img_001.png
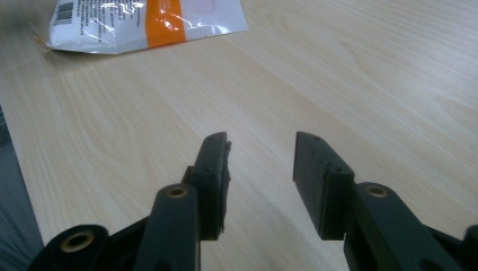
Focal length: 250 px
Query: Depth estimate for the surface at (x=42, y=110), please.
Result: 0.197 metres
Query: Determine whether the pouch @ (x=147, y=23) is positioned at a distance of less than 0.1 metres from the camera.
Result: no
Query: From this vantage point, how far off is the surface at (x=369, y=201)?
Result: 0.063 metres
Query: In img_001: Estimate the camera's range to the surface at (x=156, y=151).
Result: 0.167 metres
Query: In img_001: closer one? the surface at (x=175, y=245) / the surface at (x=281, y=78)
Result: the surface at (x=175, y=245)
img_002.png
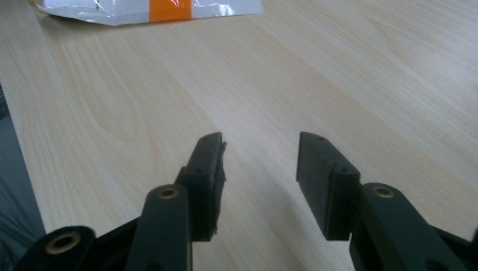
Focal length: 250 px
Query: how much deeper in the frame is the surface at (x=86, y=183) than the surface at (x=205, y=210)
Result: 0.069 metres
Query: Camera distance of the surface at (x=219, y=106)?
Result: 0.163 metres
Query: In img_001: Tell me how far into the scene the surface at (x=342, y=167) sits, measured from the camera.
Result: 0.074 metres
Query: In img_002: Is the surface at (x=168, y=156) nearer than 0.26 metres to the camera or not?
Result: yes
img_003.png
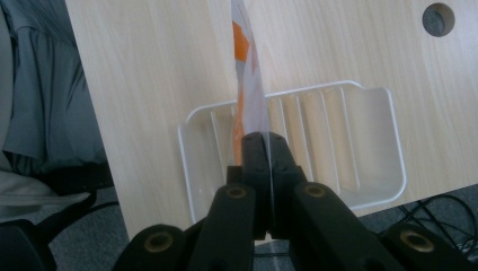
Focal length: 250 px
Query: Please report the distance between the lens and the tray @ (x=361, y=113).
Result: 0.327 metres
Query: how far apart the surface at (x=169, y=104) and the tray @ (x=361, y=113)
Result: 0.262 metres
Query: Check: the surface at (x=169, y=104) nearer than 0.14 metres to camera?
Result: no
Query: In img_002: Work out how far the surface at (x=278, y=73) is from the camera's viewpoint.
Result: 0.173 metres
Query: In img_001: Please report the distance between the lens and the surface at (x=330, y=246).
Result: 0.126 metres
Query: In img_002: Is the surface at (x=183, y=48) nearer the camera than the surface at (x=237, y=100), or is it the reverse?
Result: the surface at (x=237, y=100)
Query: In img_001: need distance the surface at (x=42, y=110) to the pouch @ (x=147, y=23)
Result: 0.120 metres
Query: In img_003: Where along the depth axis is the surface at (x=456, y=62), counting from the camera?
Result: 0.365 metres
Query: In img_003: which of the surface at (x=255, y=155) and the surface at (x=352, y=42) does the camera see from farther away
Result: the surface at (x=352, y=42)
